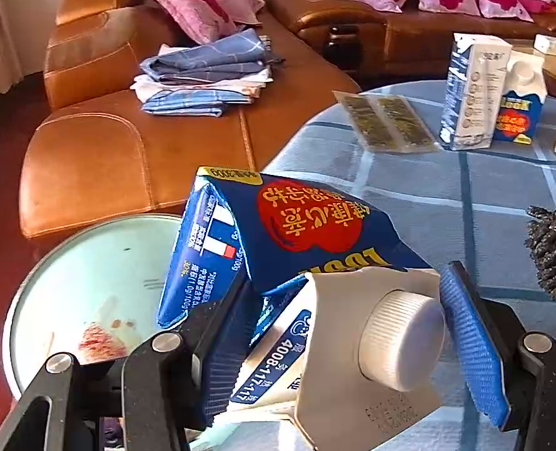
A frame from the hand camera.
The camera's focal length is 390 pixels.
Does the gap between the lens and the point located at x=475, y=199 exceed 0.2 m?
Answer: yes
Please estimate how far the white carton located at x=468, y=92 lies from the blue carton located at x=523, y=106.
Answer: around 0.096 m
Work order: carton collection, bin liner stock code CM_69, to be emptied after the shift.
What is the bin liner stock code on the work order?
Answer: CM_69
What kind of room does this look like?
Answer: A living room
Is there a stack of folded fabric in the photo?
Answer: Yes, there is a stack of folded fabric in the photo.
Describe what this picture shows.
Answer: A gripper holds a crumpled blue and white carton with a white cap near a blue-grey table, with a brown sofa, folded fabric, other cartons and a round pale bin around it.
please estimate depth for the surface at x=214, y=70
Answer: around 0.992 m
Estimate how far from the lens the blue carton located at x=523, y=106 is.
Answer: around 0.379 m
